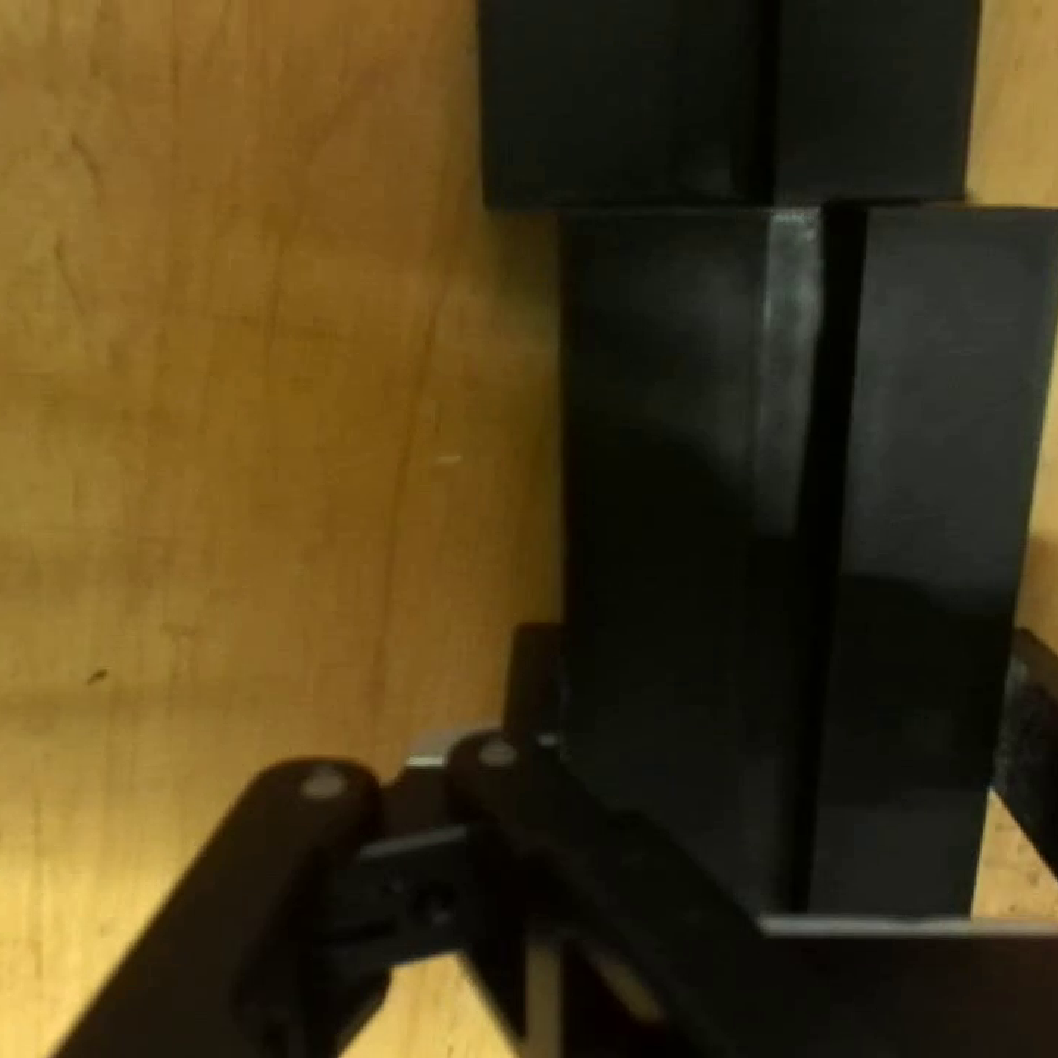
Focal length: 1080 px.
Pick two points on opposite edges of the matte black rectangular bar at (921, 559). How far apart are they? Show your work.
Actual size ~ 2.4 cm
Endpoints: (841, 550), (1020, 571)
Apparent size = sqrt((1020 - 841)**2 + (571 - 550)**2) = 180 px
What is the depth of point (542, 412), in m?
0.16
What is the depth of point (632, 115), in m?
0.14
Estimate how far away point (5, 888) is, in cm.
18.0
